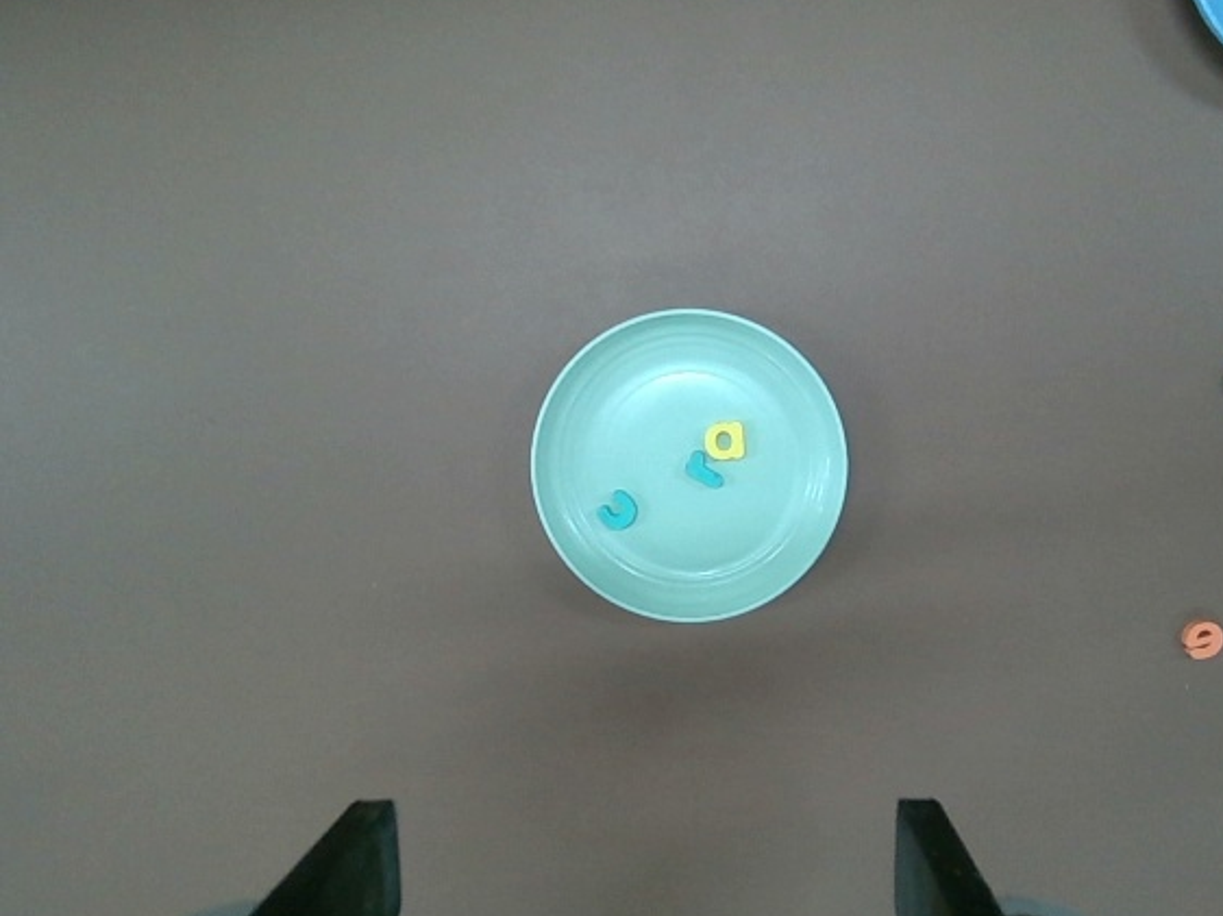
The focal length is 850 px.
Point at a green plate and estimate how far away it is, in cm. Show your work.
Pixel: (699, 553)
Edges: (578, 576), (800, 355)
Size in pixels = √((800 − 578)² + (576 − 355)²) = 313 px
Real size ≈ 19.6 cm
Depth = focal length × real size / size in pixels = 850 × 19.6 / 313 = 53.2 cm
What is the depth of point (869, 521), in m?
0.56
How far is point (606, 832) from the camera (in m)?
0.59
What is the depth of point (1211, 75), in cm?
51.7
